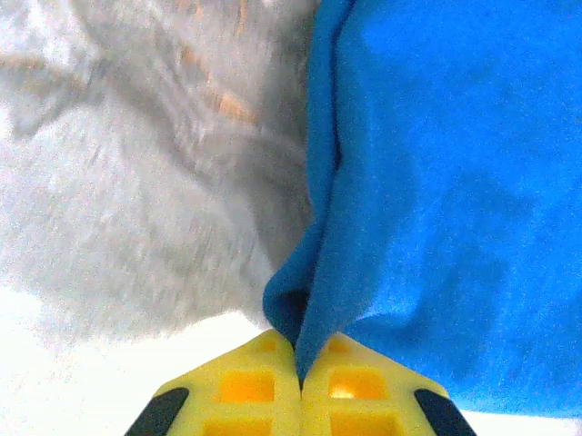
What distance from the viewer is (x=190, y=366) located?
0.10 meters

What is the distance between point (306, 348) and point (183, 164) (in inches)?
1.99

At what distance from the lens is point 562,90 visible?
0.371 feet

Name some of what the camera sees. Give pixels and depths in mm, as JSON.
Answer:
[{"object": "blue shirt", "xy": [436, 183], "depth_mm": 108}]

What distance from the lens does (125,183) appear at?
0.08 meters

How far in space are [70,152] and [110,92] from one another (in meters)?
0.01

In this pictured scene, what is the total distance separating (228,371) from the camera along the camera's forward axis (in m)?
0.07

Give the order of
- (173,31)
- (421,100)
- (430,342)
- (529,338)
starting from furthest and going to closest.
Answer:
(529,338), (430,342), (421,100), (173,31)

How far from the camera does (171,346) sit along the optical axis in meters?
0.10

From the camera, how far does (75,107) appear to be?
0.234 ft

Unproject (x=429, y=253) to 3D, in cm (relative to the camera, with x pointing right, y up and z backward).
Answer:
(4.3, -1.1, -11.5)

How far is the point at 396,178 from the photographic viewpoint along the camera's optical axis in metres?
0.10

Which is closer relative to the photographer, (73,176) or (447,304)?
(73,176)

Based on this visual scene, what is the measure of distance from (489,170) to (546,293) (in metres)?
0.06

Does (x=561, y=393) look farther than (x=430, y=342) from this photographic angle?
Yes

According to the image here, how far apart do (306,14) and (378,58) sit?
2.1 cm

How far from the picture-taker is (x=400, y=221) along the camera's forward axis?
0.344 ft

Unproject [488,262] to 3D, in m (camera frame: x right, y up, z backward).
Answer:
(0.068, -0.016, -0.125)
